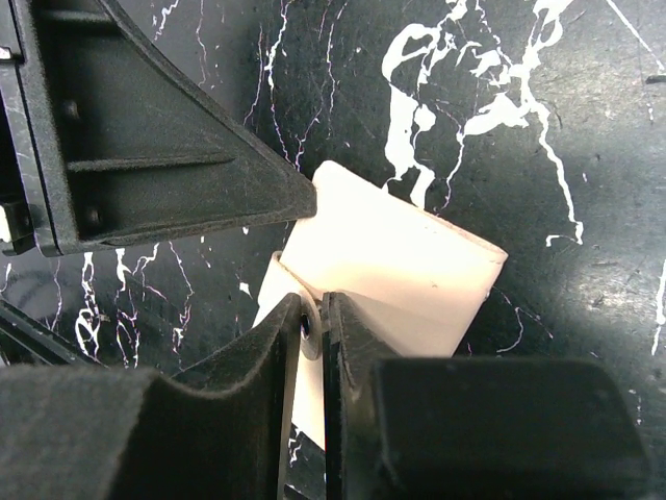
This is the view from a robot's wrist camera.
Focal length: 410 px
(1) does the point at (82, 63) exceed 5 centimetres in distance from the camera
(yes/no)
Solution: yes
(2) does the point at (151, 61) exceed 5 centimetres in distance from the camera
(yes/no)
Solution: yes
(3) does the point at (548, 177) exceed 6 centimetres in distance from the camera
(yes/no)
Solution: yes
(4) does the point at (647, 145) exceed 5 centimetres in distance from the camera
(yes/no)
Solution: yes
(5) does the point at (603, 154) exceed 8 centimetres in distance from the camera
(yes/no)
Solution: yes
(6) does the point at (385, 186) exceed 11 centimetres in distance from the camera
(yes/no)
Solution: yes
